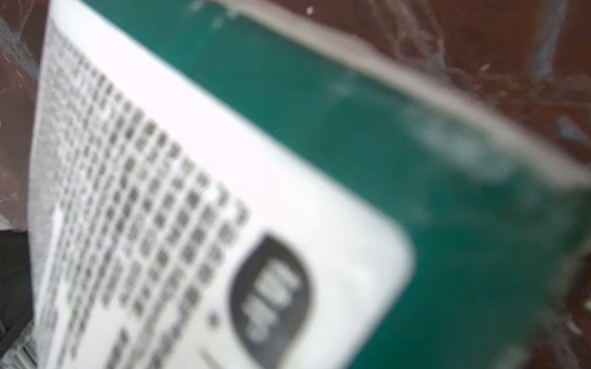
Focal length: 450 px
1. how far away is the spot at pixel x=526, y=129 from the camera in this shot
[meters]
Estimated at 0.111 meters.
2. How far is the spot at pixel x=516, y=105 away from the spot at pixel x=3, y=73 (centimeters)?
Roughly 15.4 centimeters.
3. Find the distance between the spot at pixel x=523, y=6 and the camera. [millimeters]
Estimated at 109 millimeters.
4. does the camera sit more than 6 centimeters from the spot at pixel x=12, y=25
Yes
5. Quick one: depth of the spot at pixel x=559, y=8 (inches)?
4.3 inches from the camera.
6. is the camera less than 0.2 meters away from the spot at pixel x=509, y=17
Yes
